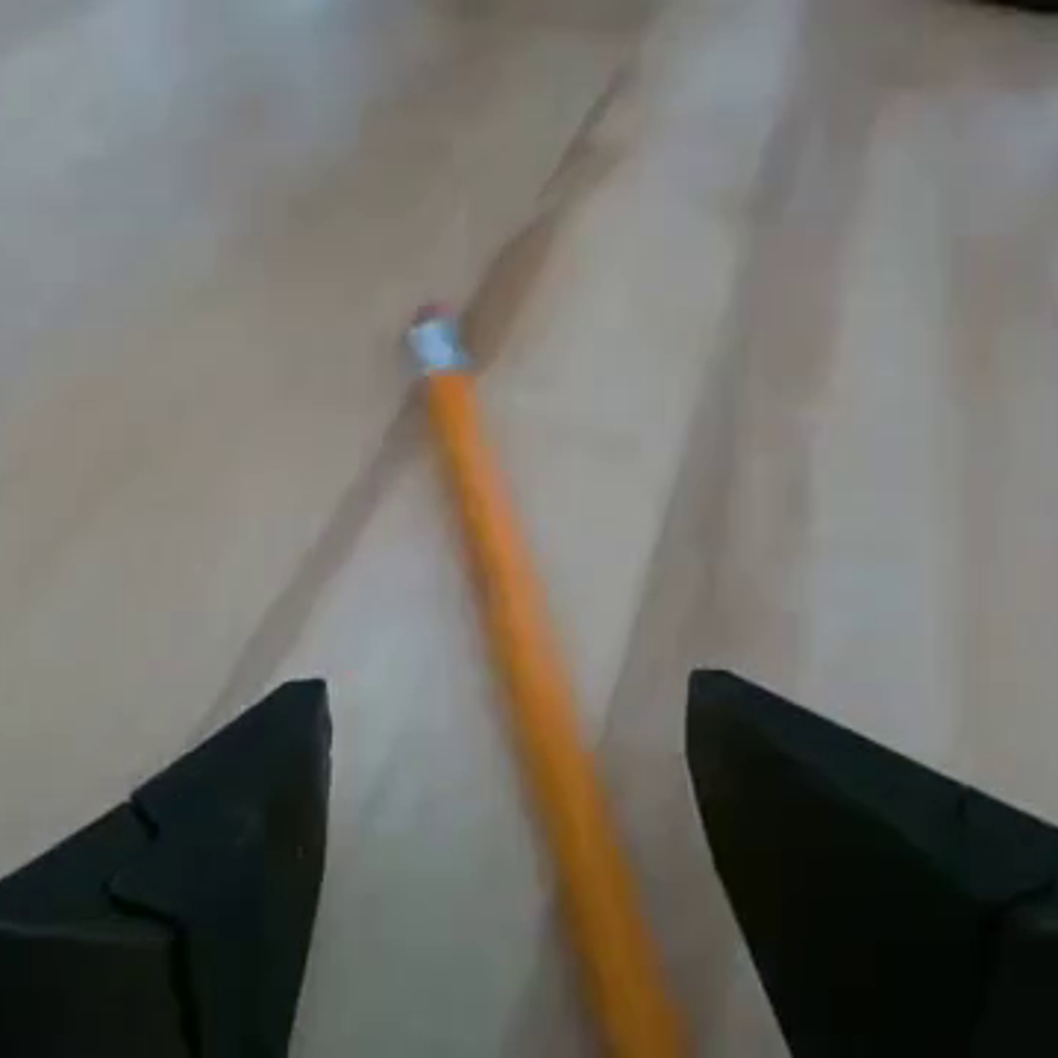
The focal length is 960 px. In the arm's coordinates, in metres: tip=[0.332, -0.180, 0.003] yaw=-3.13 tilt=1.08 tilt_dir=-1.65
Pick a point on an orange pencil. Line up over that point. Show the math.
Orange pencil: pixel (527, 677)
Spot straight below the gripper: (473, 767)
Offset right in the image ≈ 0.008 m
Offset up in the image ≈ 0.013 m
Image right, in the arm's axes = (cos(yaw), sin(yaw)) = (cos(-3.13), sin(-3.13)) = (-1.000, -0.012)
Image up, in the arm's axes = (-sin(yaw), cos(yaw)) = (0.012, -1.000)
Move = offset right * image right + offset up * image up = 0.008 * (-1.000, -0.012) + 0.013 * (0.012, -1.000) = (-0.008, -0.013) m
Goal = tip + move = (0.332, -0.180) + (-0.008, -0.013) = (0.324, -0.193) m
Distance to move = sqrt((-0.008)^2 + (-0.013)^2) = 0.015 m
Lined up before the move (within 0.02 m)? 0.015 < 0.02, so yes
